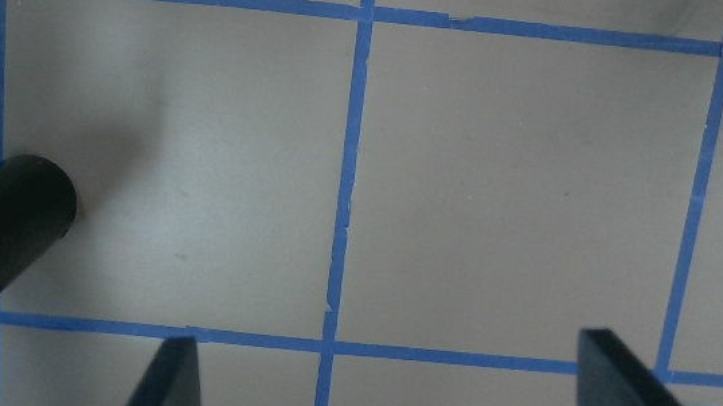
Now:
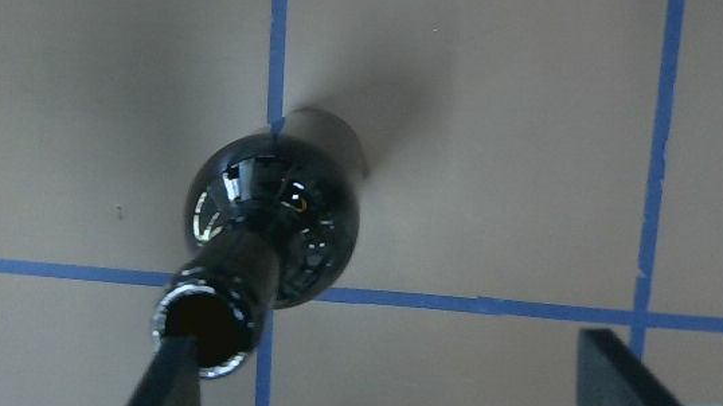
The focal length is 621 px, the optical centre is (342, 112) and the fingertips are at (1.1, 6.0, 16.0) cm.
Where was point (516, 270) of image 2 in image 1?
[220, 304]
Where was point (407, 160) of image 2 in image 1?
[121, 203]
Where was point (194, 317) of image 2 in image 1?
out of view
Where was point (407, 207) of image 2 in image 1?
[121, 246]
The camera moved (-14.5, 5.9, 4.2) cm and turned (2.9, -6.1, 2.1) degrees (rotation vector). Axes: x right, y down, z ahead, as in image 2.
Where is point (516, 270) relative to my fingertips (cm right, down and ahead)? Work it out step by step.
Match in image 1: (220, 304)
Lens distortion: small
Corrected for the turn = (220, 304) rotated by (-2.9, 6.1, -2.1) degrees = (294, 339)
Disparity in x = 294 - 516 = -222 px
Pixels from centre = 294 - 342 = -48 px
Depth = (focal length * move right - pixels from centre * move ahead) / disparity = (621 * (-14.5) - (-48) * 4.2) / (-222) = (-9004.5 - (-201.6)) / (-222) = -8802.9 / (-222) = 39.7 cm
Right of the camera = (x - centre x) * depth / focal length = (516 - 342) * 39.7 / 621 = 11.1 cm
Down from the camera = (y - centre y) * depth / focal length = (270 - 112) * 39.7 / 621 = 10.1 cm
From the fingertips = (right, down, depth) - fingertips = (11.1, 10.1, 39.7) - (1.1, 6.0, 16.0) = (10.0, 4.1, 23.7) cm
Between the fingers? no
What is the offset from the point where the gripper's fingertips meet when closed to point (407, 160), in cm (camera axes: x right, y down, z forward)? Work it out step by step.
Match in image 1: (121, 203)
Lens distortion: small
Corrected for the turn = (121, 203) rotated by (-2.9, 6.1, -2.1) degrees = (195, 239)
Disparity in x = 195 - 407 = -212 px
Pixels from centre = 195 - 342 = -147 px
Depth = (focal length * move right - pixels from centre * move ahead) / disparity = (621 * (-14.5) - (-147) * 4.2) / (-212) = (-9004.5 - (-617.4)) / (-212) = -8387.1 / (-212) = 39.6 cm
Right of the camera = (x - centre x) * depth / focal length = (407 - 342) * 39.6 / 621 = 4.1 cm
Down from the camera = (y - centre y) * depth / focal length = (160 - 112) * 39.6 / 621 = 3.1 cm
From the fingertips = (right, down, depth) - fingertips = (4.1, 3.1, 39.6) - (1.1, 6.0, 16.0) = (3.0, -2.9, 23.6) cm
Between the fingers? no
